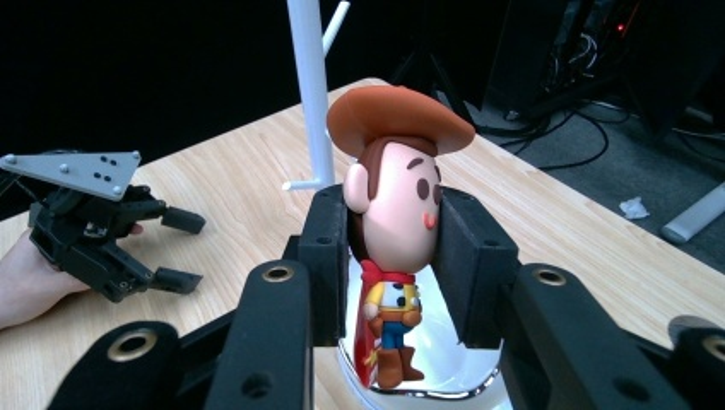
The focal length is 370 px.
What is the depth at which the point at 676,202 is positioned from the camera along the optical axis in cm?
125.5

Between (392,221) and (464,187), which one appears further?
(464,187)

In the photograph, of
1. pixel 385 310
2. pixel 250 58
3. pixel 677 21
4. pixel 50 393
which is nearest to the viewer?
pixel 385 310

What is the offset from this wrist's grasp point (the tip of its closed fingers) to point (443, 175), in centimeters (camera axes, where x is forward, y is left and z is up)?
(34.4, -9.2, 4.3)

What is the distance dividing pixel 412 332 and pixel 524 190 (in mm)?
229

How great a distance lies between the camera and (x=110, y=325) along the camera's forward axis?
1.098 feet

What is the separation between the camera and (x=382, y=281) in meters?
0.091

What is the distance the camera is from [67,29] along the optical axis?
2.061 ft

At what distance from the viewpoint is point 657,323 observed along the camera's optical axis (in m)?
0.311

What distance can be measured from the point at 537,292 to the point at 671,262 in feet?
1.299

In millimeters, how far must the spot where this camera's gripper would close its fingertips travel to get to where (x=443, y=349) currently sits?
216

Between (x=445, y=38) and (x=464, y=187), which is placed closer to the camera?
(x=464, y=187)

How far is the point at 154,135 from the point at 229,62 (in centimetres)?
23.6

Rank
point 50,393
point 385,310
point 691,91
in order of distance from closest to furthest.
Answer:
point 385,310 → point 50,393 → point 691,91

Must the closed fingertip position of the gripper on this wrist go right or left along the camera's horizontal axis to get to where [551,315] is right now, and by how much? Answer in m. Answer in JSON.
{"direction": "right", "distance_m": 0.021}

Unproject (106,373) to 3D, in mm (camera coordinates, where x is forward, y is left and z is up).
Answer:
(50, 35, -23)

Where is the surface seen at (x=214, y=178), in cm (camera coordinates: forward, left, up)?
(47.5, 18.9, 3.3)

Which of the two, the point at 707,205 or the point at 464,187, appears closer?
the point at 464,187

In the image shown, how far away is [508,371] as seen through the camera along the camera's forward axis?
0.071 metres

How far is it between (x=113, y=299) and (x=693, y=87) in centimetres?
154.5

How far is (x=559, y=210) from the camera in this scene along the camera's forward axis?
407 millimetres

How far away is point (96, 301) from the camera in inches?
13.88

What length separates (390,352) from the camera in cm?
8.5

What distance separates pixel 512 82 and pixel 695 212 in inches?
29.19

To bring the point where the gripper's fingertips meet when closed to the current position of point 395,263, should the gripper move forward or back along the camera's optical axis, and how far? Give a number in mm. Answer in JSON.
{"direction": "back", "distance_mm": 21}

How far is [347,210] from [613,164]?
1.621m

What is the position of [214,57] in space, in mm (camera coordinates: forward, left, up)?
(823, 327, 328)
